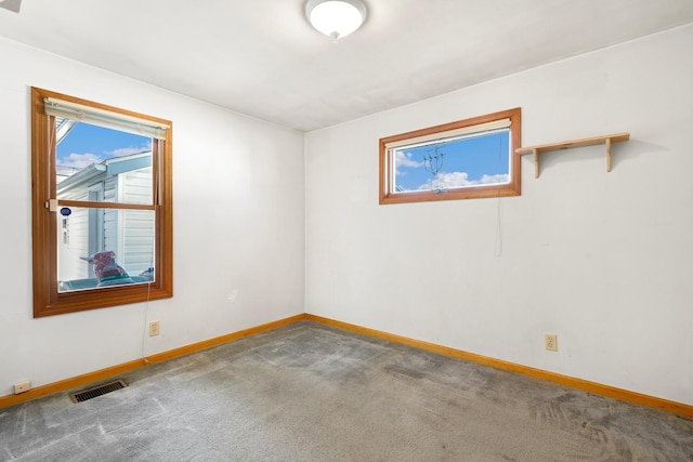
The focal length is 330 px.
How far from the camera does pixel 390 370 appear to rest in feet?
9.15

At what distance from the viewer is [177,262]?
10.2 ft

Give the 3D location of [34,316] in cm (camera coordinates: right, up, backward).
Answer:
(-222, -61, -231)

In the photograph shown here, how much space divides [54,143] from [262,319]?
2522 mm

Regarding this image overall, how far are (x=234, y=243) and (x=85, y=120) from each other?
1657 mm

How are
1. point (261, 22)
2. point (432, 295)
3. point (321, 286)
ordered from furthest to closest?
point (321, 286) > point (432, 295) > point (261, 22)

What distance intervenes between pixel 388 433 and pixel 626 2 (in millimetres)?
2875

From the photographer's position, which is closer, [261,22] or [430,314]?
[261,22]

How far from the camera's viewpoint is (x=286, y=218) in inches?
163

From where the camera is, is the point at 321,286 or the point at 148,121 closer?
the point at 148,121

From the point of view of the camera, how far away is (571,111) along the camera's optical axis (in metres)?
2.50

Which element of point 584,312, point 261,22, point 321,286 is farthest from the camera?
point 321,286

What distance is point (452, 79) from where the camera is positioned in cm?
284

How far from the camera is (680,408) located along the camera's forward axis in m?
2.10

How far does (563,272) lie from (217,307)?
3.21 meters

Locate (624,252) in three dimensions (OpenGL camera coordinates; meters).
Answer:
(1.97, -0.15, -2.31)

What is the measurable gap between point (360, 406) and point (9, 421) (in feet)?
7.19

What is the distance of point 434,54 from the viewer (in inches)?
95.9

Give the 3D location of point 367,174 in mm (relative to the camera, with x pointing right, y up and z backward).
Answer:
(245, 653, -3775)

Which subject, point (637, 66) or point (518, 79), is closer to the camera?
point (637, 66)

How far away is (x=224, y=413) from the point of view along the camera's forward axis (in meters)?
2.13

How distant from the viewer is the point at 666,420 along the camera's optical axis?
2039 millimetres

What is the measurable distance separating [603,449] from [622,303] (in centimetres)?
103
